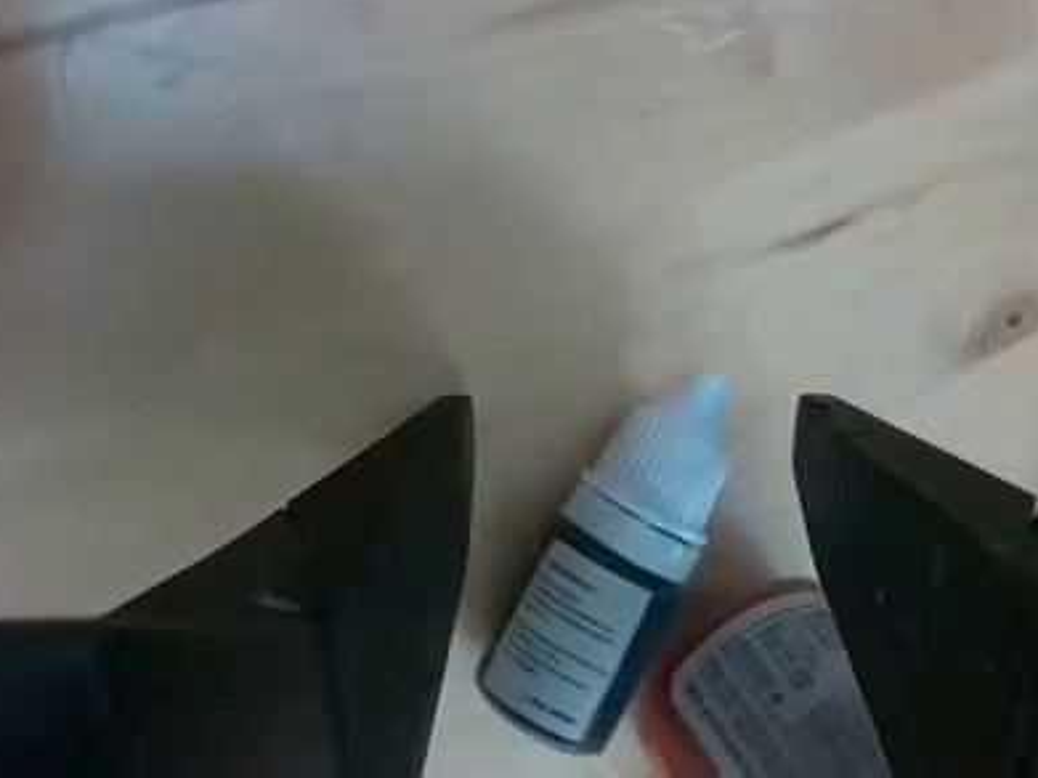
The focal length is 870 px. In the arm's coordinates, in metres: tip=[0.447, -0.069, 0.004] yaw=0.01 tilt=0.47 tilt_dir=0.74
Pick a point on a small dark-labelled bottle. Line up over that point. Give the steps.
Small dark-labelled bottle: pixel (603, 572)
Going straight down, the gripper lands at: (653, 442)
Gap right in the image ≈ -0.008 m
Gap up in the image ≈ -0.014 m
Image right, in the arm's axes = (cos(yaw), sin(yaw)) = (cos(0.01), sin(0.01)) = (1.000, 0.010)
Image up, in the arm's axes = (-sin(yaw), cos(yaw)) = (-0.010, 1.000)
Move = gap right * image right + gap up * image up = -0.008 * (1.000, 0.010) + (-0.014) * (-0.010, 1.000) = (-0.008, -0.014) m
New position = tip + move = (0.447, -0.069) + (-0.008, -0.014) = (0.439, -0.083) m
Length of the move = sqrt((-0.008)^2 + (-0.014)^2) = 0.016 m
Lined up before moving (within 0.02 m)? 0.016 < 0.02, so yes
